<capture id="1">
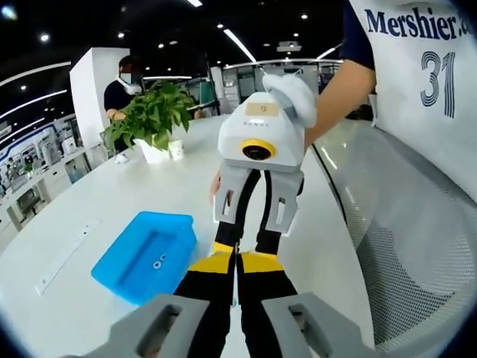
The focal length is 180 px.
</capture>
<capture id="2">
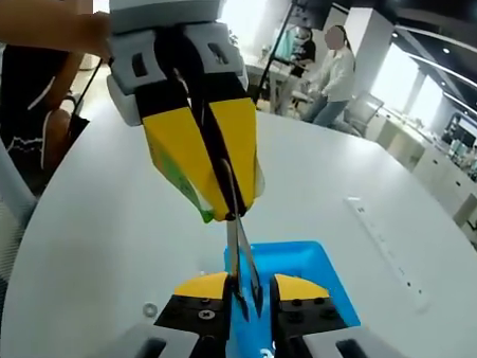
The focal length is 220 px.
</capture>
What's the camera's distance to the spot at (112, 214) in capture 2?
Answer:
27.0cm
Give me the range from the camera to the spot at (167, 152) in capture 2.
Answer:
8.5cm
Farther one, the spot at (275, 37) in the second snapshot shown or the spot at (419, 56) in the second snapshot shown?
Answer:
the spot at (419, 56) in the second snapshot shown
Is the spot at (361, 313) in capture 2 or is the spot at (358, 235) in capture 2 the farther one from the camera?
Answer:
the spot at (358, 235) in capture 2
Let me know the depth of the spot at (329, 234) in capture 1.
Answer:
26.1cm
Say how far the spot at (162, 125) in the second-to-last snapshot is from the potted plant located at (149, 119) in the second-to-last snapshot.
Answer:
5.9cm
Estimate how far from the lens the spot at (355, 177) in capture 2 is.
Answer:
57.4cm
